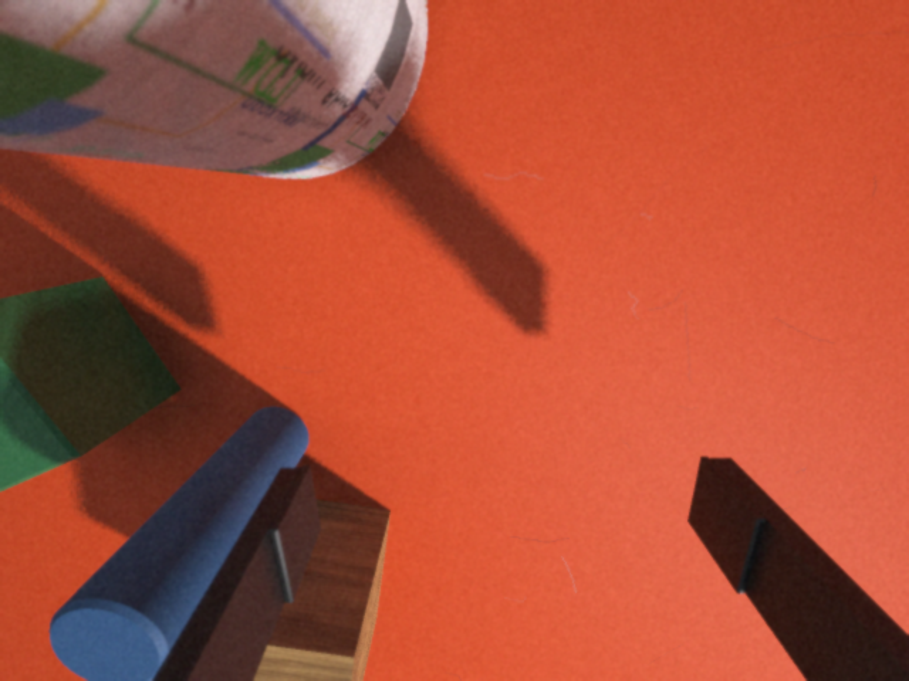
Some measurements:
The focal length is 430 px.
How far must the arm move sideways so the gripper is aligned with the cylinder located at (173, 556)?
Around 0.068 m to the left.
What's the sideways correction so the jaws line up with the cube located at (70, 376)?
0.111 m to the left.
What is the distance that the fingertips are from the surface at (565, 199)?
I estimate 0.082 m.
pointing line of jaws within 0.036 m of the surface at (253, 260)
Nope
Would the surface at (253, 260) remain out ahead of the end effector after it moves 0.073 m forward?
Nope
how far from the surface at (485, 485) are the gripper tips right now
Estimated at 0.052 m.
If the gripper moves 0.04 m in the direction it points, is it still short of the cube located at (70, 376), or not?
Nope
